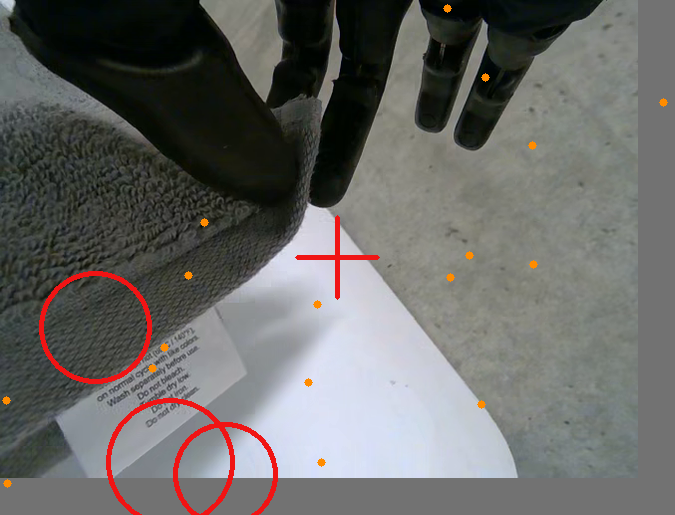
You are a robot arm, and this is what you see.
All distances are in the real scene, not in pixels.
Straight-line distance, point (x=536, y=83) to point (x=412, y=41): 15.5cm.
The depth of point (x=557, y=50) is 43.5cm.
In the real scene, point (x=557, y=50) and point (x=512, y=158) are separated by 12.6cm, point to point.
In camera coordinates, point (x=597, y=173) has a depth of 43.0cm.
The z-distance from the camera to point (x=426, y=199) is 49.5cm.
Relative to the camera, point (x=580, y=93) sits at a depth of 43.1cm.
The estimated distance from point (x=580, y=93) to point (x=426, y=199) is 20.2cm.
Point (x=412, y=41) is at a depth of 48.8cm.
